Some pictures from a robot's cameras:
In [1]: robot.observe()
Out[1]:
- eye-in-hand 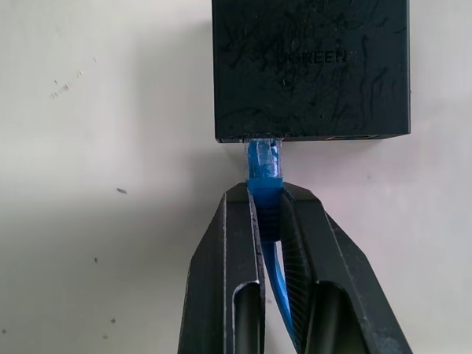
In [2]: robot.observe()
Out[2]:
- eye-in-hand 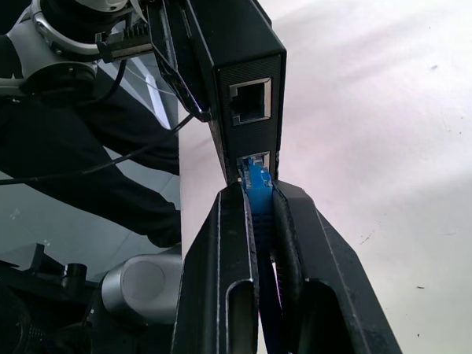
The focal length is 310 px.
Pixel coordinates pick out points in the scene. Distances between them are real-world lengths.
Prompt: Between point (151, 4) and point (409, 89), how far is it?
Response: About 207 millimetres, straight-line.

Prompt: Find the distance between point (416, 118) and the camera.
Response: It's roughly 222 millimetres from the lens.

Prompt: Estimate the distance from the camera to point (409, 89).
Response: Depth: 239 millimetres.

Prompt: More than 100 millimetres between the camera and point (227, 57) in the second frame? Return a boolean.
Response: false

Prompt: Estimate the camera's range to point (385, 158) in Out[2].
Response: Around 217 millimetres.

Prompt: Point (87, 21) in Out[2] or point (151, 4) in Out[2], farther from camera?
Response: Probably point (87, 21) in Out[2].

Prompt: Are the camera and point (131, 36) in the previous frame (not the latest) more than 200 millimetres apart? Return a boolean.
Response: false

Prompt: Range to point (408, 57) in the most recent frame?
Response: I'd estimate 258 millimetres.

